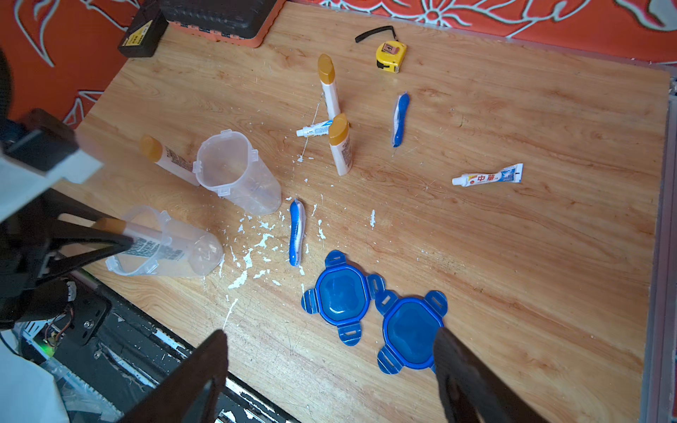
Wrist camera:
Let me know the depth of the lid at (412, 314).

approx. 13.5 in

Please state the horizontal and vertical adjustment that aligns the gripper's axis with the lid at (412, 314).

right: 4.6 in and down: 7.7 in

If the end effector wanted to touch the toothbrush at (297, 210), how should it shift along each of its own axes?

left: 2.4 in, down: 4.0 in and forward: 11.8 in

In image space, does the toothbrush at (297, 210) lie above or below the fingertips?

above

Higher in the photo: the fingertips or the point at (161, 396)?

the fingertips

